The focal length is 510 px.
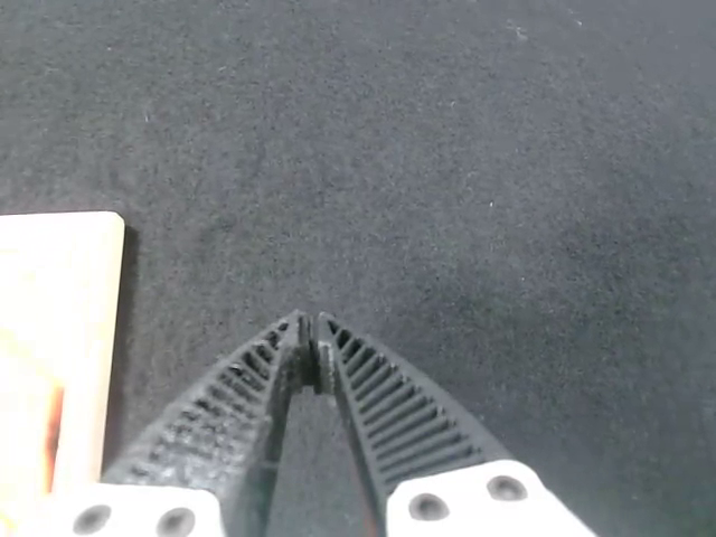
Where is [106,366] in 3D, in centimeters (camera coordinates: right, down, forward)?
(-8.5, 3.7, 17.7)

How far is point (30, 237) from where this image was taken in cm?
19.3

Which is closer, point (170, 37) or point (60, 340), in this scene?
point (60, 340)

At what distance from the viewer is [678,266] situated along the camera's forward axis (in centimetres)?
18.6

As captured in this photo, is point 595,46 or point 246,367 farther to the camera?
point 595,46

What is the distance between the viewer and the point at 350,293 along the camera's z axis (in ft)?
0.61

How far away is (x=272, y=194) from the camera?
0.20m

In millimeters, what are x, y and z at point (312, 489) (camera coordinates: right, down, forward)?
(-12, 73, 163)

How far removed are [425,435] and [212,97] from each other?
17.4 centimetres

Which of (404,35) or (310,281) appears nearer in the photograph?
(310,281)

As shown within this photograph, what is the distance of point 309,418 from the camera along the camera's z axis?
0.17 metres

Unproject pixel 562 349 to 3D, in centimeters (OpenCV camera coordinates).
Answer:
(7.3, 3.1, 17.6)

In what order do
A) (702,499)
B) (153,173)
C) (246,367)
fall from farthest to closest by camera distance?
(153,173), (702,499), (246,367)

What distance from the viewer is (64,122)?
21.2 centimetres

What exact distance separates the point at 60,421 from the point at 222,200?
0.307 ft

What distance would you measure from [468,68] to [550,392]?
135mm

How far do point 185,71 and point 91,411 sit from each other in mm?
141

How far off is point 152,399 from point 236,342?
33mm

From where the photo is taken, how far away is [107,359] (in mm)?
178

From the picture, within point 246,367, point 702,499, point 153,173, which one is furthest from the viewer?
point 153,173

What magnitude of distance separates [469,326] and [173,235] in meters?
0.12

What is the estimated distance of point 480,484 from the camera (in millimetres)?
78

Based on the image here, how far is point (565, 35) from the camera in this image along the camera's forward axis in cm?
22.2
